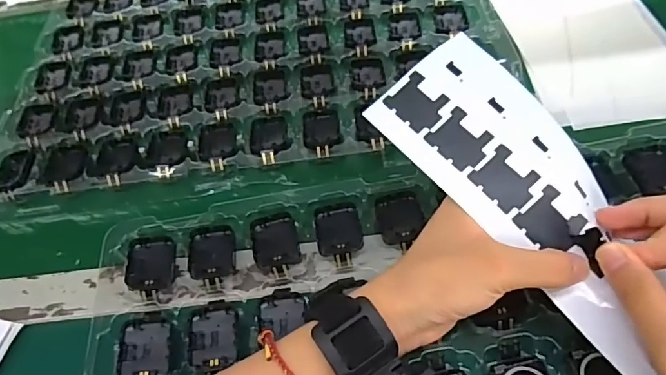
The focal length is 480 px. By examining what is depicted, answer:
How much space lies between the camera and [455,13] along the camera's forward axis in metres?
0.497

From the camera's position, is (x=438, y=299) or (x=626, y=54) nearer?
(x=438, y=299)

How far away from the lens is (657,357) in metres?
0.207

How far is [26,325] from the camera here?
34.4cm

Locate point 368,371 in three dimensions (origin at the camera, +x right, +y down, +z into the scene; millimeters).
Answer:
(18, 94, 242)

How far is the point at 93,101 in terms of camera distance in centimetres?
48.5

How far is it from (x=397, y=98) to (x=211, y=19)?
1.108 ft

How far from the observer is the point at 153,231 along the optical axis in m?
0.360

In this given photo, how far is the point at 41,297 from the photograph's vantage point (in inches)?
14.21

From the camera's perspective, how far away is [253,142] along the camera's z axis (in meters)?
0.419

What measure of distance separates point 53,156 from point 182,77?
0.142 metres

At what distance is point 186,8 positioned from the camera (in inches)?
22.03

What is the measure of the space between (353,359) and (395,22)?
14.71 inches

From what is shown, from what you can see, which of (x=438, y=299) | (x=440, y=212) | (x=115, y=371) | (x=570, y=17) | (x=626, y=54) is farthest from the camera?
(x=570, y=17)

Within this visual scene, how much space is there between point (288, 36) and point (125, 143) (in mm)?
196

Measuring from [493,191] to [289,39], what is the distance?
319 mm

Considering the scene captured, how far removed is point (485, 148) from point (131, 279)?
24.9 centimetres

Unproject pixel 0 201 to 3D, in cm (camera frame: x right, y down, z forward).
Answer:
(-28.1, 1.2, 40.8)

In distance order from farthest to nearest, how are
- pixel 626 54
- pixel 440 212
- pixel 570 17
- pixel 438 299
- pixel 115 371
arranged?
pixel 570 17, pixel 626 54, pixel 115 371, pixel 440 212, pixel 438 299

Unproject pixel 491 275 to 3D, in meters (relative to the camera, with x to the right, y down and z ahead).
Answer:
(0.077, 0.043, 0.232)

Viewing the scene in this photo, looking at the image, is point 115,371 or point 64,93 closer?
point 115,371

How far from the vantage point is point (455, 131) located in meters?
0.273

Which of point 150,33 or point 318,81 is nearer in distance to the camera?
point 318,81
